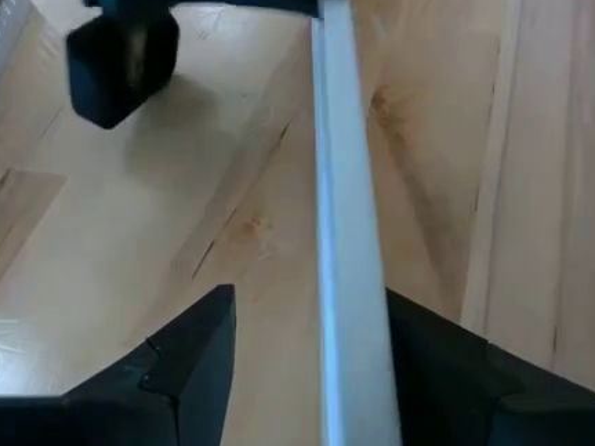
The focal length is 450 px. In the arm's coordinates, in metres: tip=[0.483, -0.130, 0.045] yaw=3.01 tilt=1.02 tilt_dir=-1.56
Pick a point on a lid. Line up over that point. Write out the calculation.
Lid: pixel (348, 251)
Where the gripper would land: (323, 362)
Offset right in the image: about 0.013 m
Offset up in the image: about 0.001 m
Image right, in the arm's axes = (cos(yaw), sin(yaw)) = (cos(3.01), sin(3.01)) = (-0.991, 0.131)
Image up, in the arm's axes = (-sin(yaw), cos(yaw)) = (-0.131, -0.991)
Move = offset right * image right + offset up * image up = 0.013 * (-0.991, 0.131) + 0.001 * (-0.131, -0.991) = (-0.013, 0.001) m
Goal = tip + move = (0.483, -0.130) + (-0.013, 0.001) = (0.470, -0.129) m
Distance to move = sqrt((-0.013)^2 + 0.001^2) = 0.013 m
Lined up to begin with (within 0.02 m)? 0.013 < 0.02, so yes
